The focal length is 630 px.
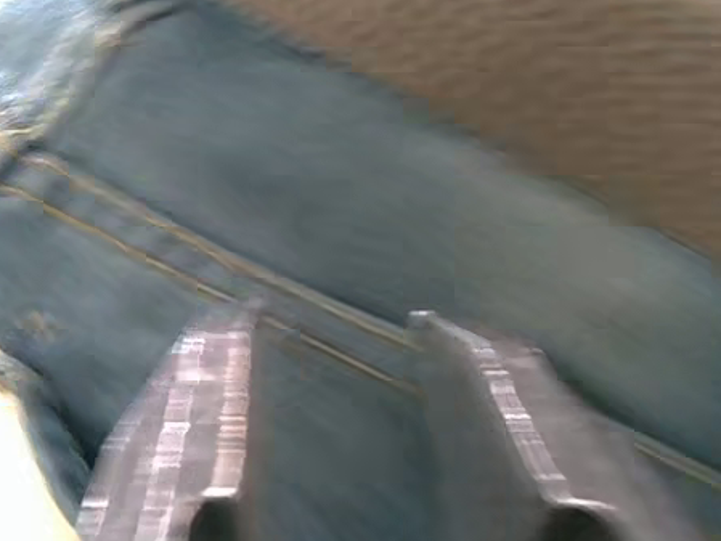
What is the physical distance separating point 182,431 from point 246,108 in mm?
69

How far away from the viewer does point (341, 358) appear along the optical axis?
10.5 centimetres

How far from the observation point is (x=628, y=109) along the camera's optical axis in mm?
102

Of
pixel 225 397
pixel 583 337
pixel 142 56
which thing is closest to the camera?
pixel 225 397

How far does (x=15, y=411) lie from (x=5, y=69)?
0.246 feet

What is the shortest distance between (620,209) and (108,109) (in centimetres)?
9.6

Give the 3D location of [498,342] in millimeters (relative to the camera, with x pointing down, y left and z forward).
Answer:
(10, -18, 86)

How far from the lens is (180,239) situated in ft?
0.38

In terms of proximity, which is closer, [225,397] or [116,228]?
[225,397]

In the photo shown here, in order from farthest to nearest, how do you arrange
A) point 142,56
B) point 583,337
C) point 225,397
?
point 142,56, point 583,337, point 225,397

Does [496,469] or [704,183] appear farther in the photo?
[704,183]

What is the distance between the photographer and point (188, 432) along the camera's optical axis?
0.209 feet

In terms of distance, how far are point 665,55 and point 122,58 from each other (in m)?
0.10

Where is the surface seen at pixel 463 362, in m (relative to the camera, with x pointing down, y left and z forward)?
(0.011, -0.013, 0.081)

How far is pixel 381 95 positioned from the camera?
4.33 inches

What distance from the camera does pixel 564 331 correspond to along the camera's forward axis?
9.9cm

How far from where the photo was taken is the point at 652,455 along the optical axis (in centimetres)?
9.6

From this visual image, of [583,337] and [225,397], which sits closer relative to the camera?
[225,397]

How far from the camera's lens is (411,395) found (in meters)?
0.10

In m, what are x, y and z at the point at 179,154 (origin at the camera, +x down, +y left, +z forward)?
(-0.022, 0.035, 0.118)

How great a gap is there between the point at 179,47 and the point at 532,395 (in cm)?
9.2

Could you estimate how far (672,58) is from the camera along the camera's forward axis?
102mm

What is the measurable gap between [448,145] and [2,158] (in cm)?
9.3
